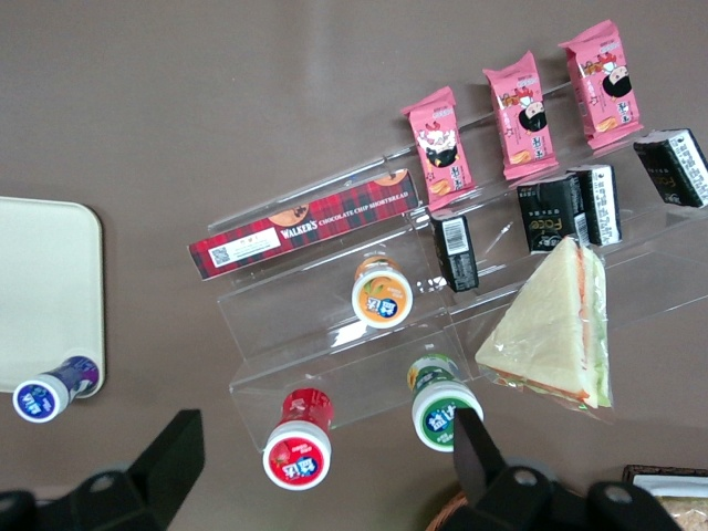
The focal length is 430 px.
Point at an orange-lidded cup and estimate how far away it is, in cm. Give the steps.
Position in the image: (382, 298)
Edges: (379, 329), (386, 264)
Size in the image = sqrt((386 - 379)^2 + (329 - 264)^2) = 65 px
Physical size: about 6.1 cm
Distance = focal length * physical size / size in the image = 430 * 6.1 / 65 = 40.4 cm
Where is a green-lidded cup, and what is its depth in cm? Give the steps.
Position in the image: (439, 412)
Edges: (412, 419), (466, 386)
Size in the image = sqrt((466 - 412)^2 + (419 - 386)^2) = 63 px
Physical size: about 5.1 cm
Distance = focal length * physical size / size in the image = 430 * 5.1 / 63 = 34.8 cm
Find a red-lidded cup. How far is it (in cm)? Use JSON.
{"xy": [298, 454], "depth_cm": 34.5}
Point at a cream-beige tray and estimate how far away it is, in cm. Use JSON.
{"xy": [45, 288], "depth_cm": 56.1}
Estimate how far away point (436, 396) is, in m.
0.335
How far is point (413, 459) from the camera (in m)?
0.601
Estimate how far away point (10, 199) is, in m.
0.542
